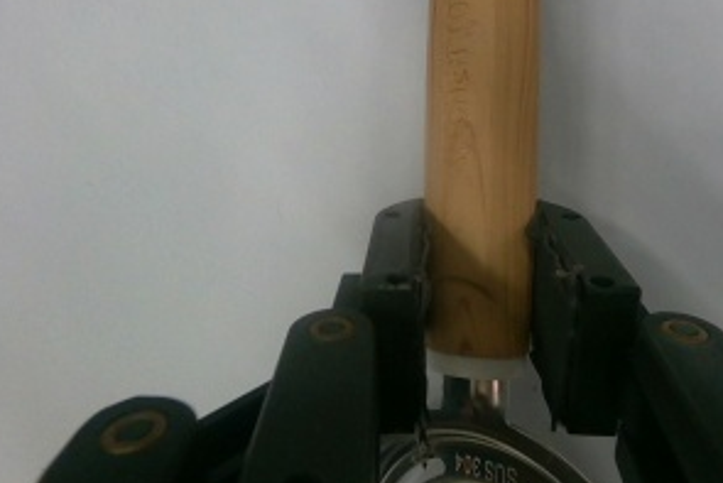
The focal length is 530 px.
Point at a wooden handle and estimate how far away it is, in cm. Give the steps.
Position in the image: (484, 50)
Endpoints: (428, 141), (536, 144)
Size in the image = sqrt((536 - 428)^2 + (144 - 141)^2) = 108 px
Actual size ≈ 1.9 cm
Depth = focal length * actual size / size in the image = 530 * 1.9 / 108 = 9.3 cm
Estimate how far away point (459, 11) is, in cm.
9.2
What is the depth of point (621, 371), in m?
0.076
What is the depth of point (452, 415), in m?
0.089
